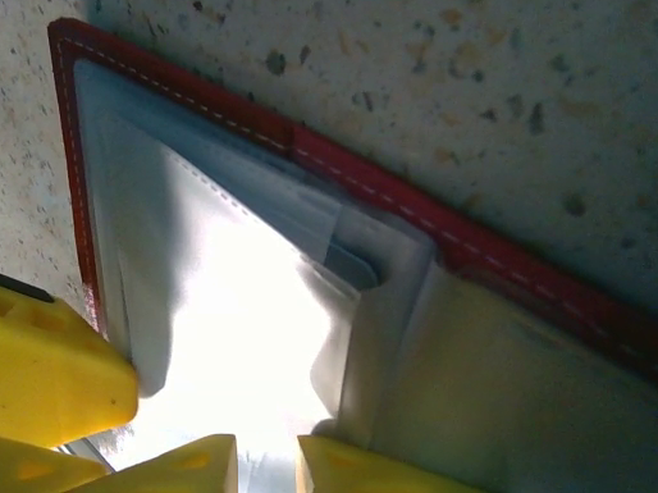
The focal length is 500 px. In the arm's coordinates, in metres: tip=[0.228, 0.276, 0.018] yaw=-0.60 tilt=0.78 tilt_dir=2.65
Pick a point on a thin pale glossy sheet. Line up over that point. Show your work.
Thin pale glossy sheet: pixel (233, 332)
Spot straight below the gripper: (288, 441)
Offset right in the picture ≈ -0.014 m
Offset up in the picture ≈ 0.018 m
Picture right, in the arm's axes = (cos(yaw), sin(yaw)) = (cos(-0.60), sin(-0.60)) = (0.825, -0.565)
Picture up, in the arm's axes = (-sin(yaw), cos(yaw)) = (0.565, 0.825)
Move = offset right × picture right + offset up × picture up = -0.014 × (0.825, -0.565) + 0.018 × (0.565, 0.825) = (-0.001, 0.023) m
Target = tip + move = (0.228, 0.276) + (-0.001, 0.023) = (0.227, 0.299) m
Distance to move = √((-0.001)² + 0.023²) = 0.023 m
Lined up before moving (within 0.02 m)? 0.023 ≥ 0.02, so no
